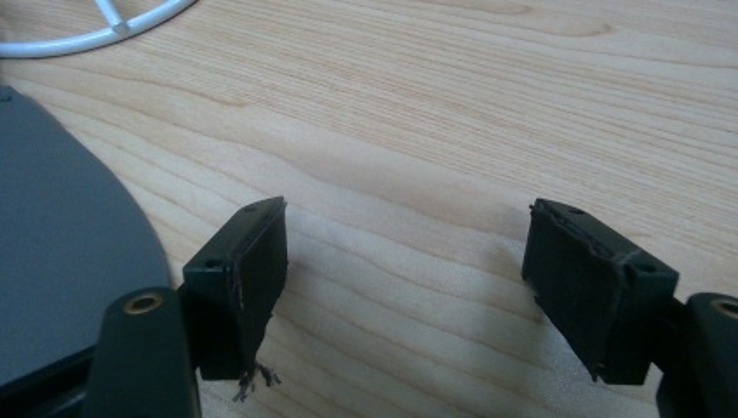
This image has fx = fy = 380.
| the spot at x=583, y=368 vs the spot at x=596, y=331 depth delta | 0.027 meters |
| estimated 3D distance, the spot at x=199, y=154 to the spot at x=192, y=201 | 0.018 meters |
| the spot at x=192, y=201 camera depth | 0.118 meters |
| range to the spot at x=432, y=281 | 0.105 meters |
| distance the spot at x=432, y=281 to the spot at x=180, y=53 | 0.133 meters |
